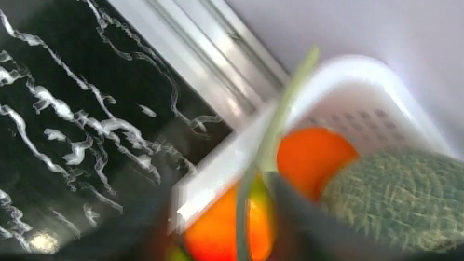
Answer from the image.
- How far do the arm's fingertips sit from the white basket at (354, 95)?
- I estimate 11.4 cm.
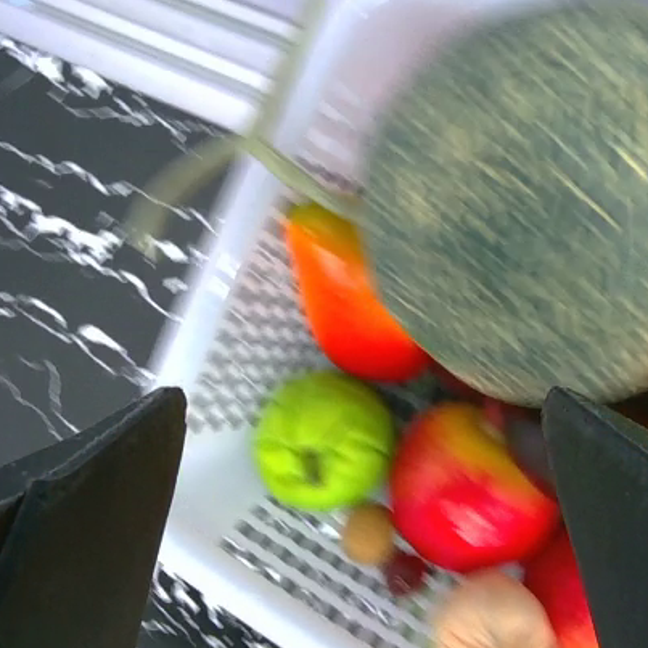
- How far do the arm's fingertips sit from the white basket at (269, 563)?
- I estimate 15.2 cm.
